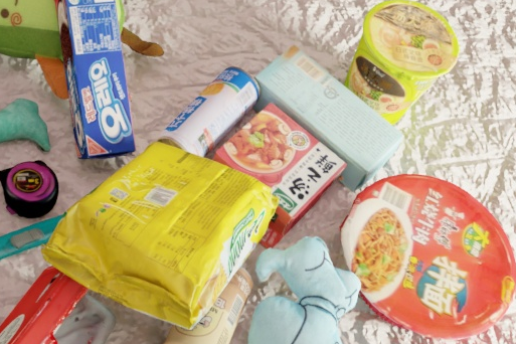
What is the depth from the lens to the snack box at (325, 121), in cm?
106.2
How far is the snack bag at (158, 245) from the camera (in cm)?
88.5
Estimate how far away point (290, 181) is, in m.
0.99
